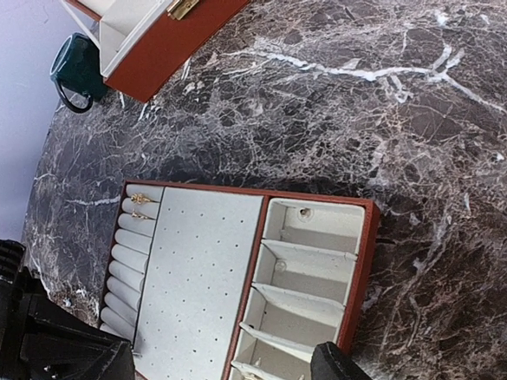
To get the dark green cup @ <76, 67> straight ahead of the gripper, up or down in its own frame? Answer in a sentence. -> For pointing at the dark green cup @ <76, 67>, the required vertical shift in the gripper frame is up.
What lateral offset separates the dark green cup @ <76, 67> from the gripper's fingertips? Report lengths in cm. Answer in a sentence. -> Laterally, the dark green cup @ <76, 67> lies away from the gripper tips by 20.5 centimetres to the left.
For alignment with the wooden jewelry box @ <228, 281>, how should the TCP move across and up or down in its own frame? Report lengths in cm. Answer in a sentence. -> The alignment correction needed for the wooden jewelry box @ <228, 281> in gripper coordinates is 0.3 centimetres to the right and 2.4 centimetres down.
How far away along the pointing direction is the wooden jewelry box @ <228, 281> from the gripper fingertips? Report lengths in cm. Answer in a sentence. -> The fingertips would come level with the wooden jewelry box @ <228, 281> after a forward move of 7.2 centimetres.
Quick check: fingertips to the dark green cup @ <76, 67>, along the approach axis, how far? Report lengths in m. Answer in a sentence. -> Measured along the approach axis, the fingertips are short of the dark green cup @ <76, 67> by 0.340 metres.
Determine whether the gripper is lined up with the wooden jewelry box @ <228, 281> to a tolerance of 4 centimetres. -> yes
